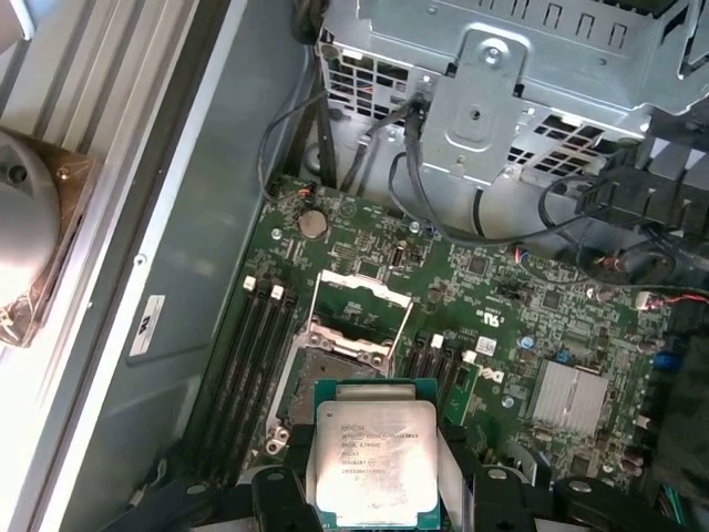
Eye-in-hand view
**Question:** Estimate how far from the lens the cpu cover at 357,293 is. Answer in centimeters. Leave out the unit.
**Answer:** 31.9

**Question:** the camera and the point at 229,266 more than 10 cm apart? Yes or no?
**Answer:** yes

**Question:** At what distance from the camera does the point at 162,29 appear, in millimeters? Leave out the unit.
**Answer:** 361

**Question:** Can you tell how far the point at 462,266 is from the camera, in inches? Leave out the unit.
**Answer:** 12.5

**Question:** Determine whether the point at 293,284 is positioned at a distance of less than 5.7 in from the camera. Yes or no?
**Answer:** no

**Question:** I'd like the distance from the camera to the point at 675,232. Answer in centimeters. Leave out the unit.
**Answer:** 25.1

